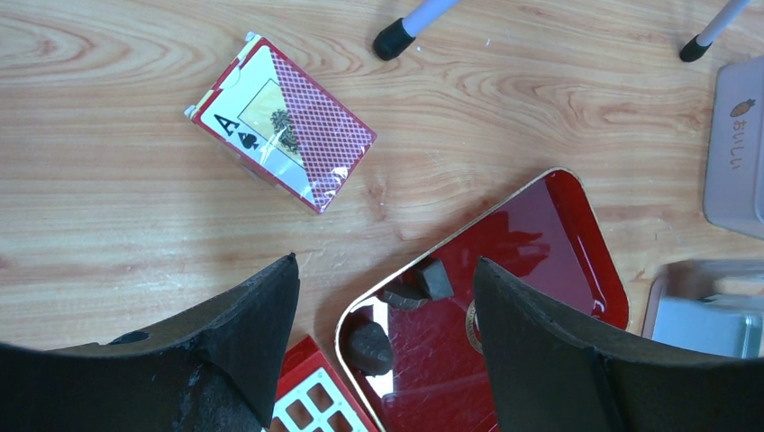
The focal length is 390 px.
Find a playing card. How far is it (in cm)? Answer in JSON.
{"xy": [266, 110], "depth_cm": 22.6}
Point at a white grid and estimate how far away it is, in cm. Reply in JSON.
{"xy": [319, 377], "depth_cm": 22.5}
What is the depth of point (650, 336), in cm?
37.0
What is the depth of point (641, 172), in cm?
38.1
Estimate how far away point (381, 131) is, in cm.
27.6
